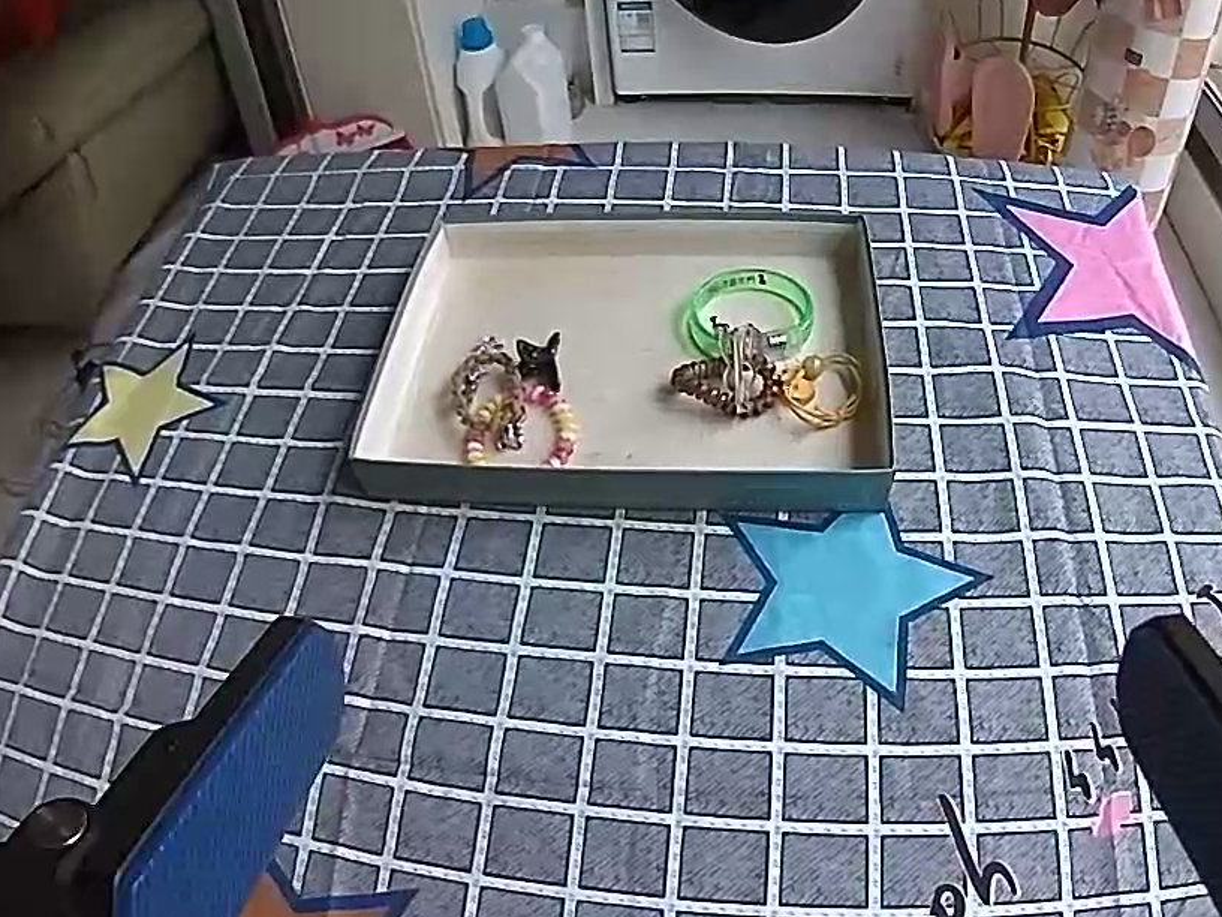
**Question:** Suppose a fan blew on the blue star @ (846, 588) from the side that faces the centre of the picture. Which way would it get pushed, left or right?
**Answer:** Right

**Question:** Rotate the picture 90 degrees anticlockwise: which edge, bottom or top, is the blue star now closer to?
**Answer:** Top

